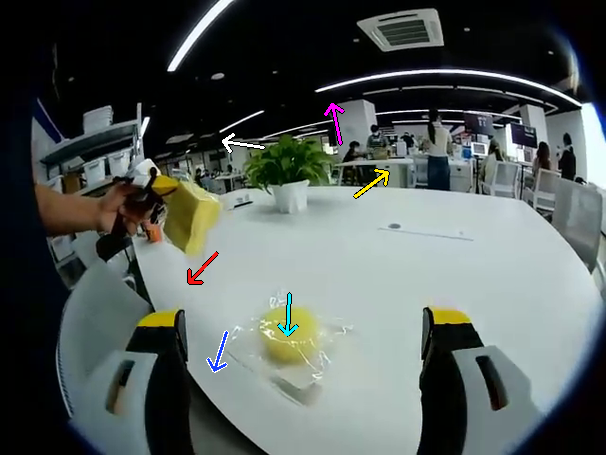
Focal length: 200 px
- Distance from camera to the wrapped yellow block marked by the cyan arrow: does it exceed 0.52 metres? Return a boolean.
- False
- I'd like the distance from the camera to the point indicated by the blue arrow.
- 0.20 metres
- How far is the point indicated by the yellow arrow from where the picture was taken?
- 2.96 metres
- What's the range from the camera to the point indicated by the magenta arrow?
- 5.34 metres
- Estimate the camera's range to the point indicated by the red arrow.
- 0.42 metres
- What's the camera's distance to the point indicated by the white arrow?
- 5.75 metres
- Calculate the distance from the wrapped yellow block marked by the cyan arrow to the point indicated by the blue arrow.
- 0.12 metres
